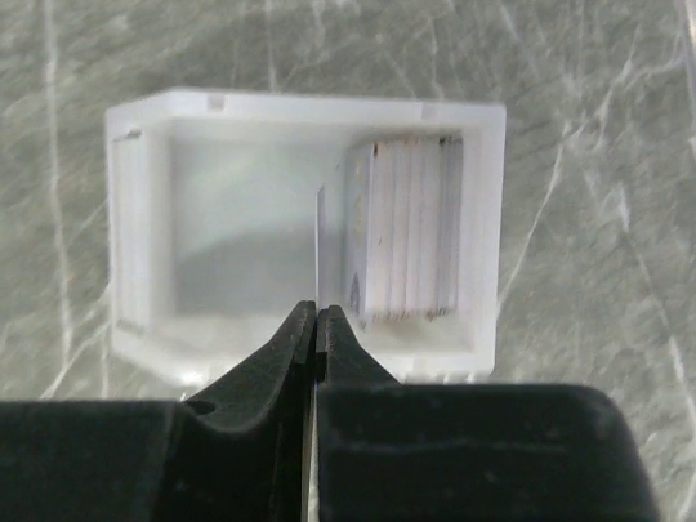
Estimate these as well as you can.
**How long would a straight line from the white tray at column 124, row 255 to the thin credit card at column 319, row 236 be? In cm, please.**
They're about 10.5 centimeters apart.

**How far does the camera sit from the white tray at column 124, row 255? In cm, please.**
The camera is 23.8 centimeters from the white tray at column 124, row 255.

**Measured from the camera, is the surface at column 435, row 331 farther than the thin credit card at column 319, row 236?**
no

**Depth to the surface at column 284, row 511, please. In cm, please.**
I'd say 6.7 centimeters.

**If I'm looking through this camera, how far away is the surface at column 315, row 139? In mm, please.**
It's about 278 millimeters away.

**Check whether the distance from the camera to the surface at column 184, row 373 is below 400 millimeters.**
yes

